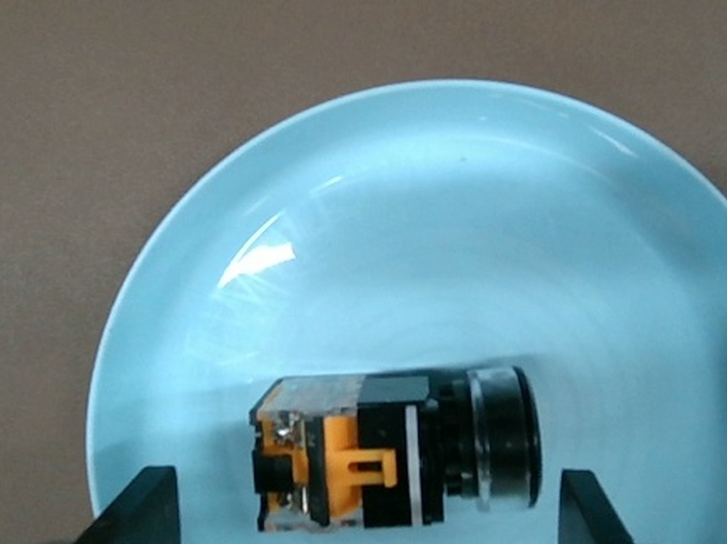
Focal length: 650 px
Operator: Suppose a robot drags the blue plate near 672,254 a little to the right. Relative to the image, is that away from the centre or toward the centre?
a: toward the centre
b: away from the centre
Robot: b
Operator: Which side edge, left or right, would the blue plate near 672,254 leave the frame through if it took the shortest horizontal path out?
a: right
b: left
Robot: a
